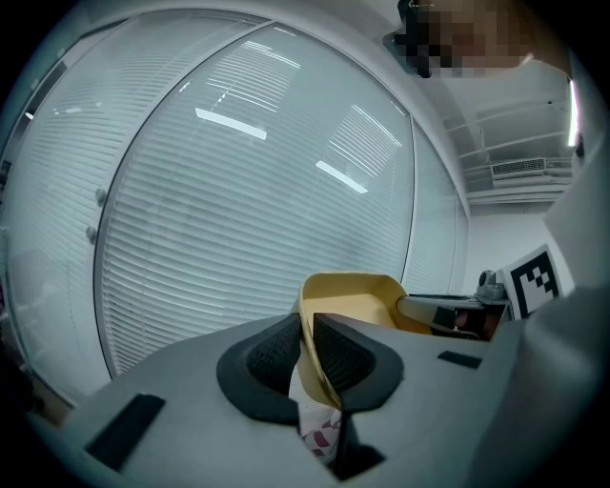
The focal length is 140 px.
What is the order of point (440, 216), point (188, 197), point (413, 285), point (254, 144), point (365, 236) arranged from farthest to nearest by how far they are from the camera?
point (440, 216)
point (413, 285)
point (365, 236)
point (254, 144)
point (188, 197)

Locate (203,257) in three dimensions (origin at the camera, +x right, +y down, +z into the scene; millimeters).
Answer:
(-232, 33, 278)

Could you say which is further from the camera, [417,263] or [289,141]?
[417,263]

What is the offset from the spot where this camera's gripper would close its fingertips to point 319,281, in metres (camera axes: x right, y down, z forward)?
(0.004, -0.015, 0.030)

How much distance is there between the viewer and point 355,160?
0.451 m

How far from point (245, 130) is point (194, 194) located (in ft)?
0.674

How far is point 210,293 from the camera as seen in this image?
0.288 m

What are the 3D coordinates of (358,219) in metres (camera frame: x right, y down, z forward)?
(0.173, -0.079, 0.465)

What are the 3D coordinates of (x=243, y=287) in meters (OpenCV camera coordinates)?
(-0.155, 0.108, 0.322)

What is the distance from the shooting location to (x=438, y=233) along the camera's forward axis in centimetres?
78.5

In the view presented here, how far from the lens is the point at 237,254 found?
12.27 inches

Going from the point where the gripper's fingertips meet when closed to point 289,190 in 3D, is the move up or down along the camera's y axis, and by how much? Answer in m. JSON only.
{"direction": "up", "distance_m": 0.191}

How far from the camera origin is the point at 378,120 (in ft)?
1.677

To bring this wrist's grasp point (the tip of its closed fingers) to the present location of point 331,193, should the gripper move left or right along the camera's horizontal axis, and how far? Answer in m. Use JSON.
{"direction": "right", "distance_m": 0.063}

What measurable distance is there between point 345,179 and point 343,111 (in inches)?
11.48

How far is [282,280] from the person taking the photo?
36.3cm

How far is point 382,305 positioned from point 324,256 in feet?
0.846

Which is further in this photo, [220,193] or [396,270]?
[396,270]

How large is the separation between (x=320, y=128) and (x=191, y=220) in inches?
17.80

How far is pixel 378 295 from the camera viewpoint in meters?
0.168

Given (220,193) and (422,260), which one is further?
(422,260)

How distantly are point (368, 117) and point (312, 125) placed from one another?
0.329 metres

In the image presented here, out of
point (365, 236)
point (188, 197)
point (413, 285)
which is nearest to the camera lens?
point (188, 197)

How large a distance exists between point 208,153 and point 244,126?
0.390ft

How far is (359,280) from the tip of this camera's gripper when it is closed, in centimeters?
6.9

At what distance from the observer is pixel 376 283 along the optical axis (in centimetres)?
16.4

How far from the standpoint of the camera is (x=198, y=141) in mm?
246
